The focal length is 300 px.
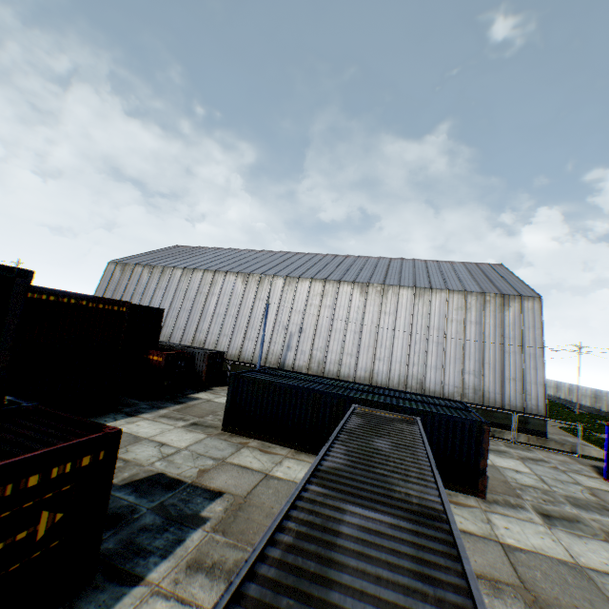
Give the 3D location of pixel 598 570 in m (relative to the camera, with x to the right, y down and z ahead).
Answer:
(8.48, 7.68, 8.80)

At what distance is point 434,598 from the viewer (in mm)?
3350

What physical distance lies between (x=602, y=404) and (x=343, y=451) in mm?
54636

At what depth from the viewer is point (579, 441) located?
2003 centimetres

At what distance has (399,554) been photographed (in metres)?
3.98

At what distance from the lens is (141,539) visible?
754cm

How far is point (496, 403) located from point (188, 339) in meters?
29.0

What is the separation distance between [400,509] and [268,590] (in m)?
2.82

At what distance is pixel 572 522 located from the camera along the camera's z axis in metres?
11.4

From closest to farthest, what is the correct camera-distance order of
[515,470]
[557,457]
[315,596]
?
[315,596] → [515,470] → [557,457]

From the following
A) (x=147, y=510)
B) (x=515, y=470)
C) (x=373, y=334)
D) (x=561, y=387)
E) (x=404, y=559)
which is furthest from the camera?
(x=561, y=387)

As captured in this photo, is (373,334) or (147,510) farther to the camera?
(373,334)

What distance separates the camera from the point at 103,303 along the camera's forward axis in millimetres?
15664

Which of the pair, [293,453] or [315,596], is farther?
[293,453]

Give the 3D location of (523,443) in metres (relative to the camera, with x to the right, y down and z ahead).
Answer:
(15.72, 9.99, 21.83)

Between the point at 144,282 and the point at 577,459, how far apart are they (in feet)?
141

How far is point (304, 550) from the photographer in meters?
3.79

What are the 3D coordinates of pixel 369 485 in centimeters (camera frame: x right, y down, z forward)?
(123, 342, 575)

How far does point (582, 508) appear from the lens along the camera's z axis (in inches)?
500

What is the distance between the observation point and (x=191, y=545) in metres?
7.55

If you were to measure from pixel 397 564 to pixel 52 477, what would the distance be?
572 centimetres

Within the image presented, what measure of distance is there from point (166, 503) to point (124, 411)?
962 cm

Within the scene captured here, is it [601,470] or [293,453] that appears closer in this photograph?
[293,453]
